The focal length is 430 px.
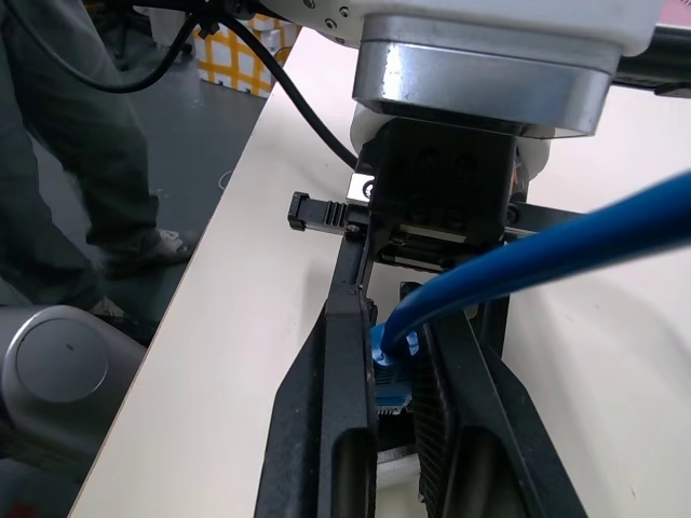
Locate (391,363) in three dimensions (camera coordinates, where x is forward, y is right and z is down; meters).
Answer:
(0.082, 0.009, 0.019)

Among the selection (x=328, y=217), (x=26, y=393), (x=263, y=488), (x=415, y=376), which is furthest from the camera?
(x=26, y=393)

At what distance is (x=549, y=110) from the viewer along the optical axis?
6.4 centimetres

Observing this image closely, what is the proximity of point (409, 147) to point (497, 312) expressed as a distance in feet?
0.172

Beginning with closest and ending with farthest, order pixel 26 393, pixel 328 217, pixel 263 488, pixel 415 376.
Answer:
pixel 263 488 → pixel 415 376 → pixel 328 217 → pixel 26 393

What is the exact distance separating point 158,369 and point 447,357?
12.5 centimetres

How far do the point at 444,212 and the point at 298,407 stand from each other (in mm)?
67

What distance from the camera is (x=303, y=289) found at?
0.602ft

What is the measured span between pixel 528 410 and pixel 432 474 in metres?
0.018

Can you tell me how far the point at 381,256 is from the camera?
5.52 inches

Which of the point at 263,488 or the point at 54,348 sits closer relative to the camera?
the point at 263,488

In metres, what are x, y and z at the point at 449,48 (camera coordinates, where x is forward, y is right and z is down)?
(0.064, 0.016, -0.033)

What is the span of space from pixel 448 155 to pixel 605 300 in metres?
0.136

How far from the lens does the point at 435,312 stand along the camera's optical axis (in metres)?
0.066

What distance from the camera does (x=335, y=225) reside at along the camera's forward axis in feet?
0.443

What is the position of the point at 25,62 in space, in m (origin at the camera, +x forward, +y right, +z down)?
(0.617, -0.470, -0.297)

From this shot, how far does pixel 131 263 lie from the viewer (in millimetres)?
1045

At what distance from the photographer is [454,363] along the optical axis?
67 millimetres

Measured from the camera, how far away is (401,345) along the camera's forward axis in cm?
7.8

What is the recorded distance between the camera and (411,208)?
0.366 feet

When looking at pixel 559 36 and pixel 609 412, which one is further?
pixel 609 412

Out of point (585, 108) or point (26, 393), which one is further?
point (26, 393)
